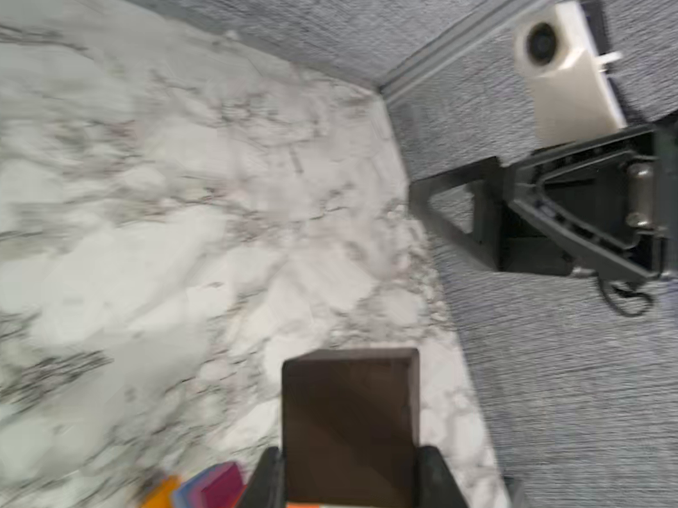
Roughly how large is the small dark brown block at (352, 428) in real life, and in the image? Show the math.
Actual size ≈ 2.9 cm
Endpoints: (282, 428), (418, 428)
Apparent size = 418 - 282 = 136 px
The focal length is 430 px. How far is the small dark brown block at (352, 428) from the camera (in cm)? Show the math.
Distance = focal length · actual size / apparent size = 430 · 2.9 / 136 = 9.2 cm
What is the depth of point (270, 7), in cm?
57.6
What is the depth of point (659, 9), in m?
0.602
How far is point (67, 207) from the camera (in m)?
0.329
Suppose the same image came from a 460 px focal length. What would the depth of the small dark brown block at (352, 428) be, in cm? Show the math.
Distance = focal length · actual size / apparent size = 460 · 2.9 / 136 = 9.8 cm
